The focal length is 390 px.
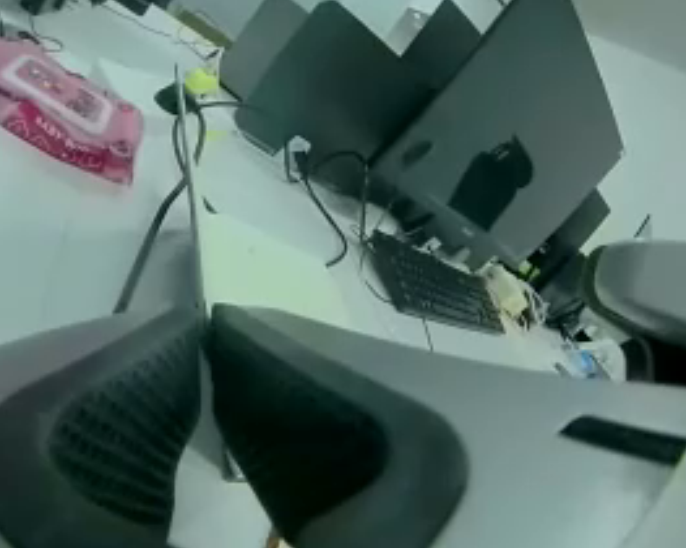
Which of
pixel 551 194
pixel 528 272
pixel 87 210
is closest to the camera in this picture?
pixel 87 210

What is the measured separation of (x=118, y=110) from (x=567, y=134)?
76.2 cm

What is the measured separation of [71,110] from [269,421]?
0.288 metres

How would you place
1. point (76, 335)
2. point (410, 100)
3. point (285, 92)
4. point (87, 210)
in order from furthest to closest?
point (410, 100) → point (285, 92) → point (87, 210) → point (76, 335)

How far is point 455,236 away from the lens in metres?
0.806

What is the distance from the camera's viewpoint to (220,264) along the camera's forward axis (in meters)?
0.297

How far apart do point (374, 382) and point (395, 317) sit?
0.491 meters

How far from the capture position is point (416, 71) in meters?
0.617

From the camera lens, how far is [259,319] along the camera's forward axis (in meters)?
0.106

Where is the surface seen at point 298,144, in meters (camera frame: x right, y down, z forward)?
(-0.067, -0.208, 0.638)

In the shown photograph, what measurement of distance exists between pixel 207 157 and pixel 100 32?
309mm

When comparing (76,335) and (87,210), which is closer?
(76,335)

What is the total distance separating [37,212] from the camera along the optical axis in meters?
0.206

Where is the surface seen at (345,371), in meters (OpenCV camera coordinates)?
(0.001, 0.019, 0.086)

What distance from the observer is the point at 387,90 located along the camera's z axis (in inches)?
24.45

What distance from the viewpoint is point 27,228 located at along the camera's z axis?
0.194 metres

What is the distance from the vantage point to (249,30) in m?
0.657

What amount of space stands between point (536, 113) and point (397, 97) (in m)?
0.230

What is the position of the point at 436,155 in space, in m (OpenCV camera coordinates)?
(0.144, -0.166, 0.593)

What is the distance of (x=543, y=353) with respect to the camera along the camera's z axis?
114.8cm

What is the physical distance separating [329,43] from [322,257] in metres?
0.311

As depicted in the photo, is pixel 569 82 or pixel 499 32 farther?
pixel 569 82

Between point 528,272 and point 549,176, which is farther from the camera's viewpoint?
point 528,272
